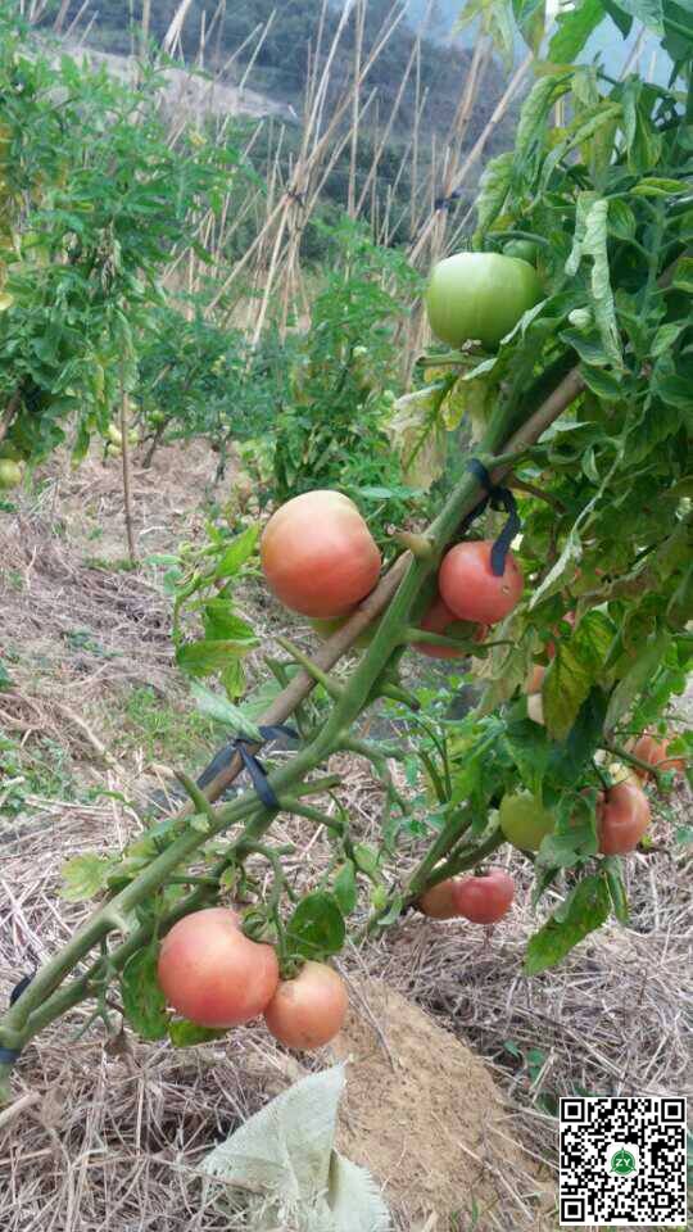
the black plant tie on stem at pixel (x=494, y=503) depth value (mm)	1060
3D dist the green leaf at pixel (x=575, y=673) to the tomato cluster at pixel (x=350, y=562) (mm)	241
which farther the large green tomato at pixel (x=479, y=297) or the green leaf at pixel (x=575, y=673)	green leaf
the bamboo stake at pixel (x=126, y=471) depth (from camera) (mm)	3312
est. distance the bamboo stake at pixel (x=126, y=471) to the black plant tie on stem at pixel (x=494, y=503) (mm)	2330
the red tomato at pixel (x=320, y=555) z-depth (mm)	1018
the spot at pixel (x=357, y=1046) distance from the large green tomato at pixel (x=479, y=297) (mm)	851
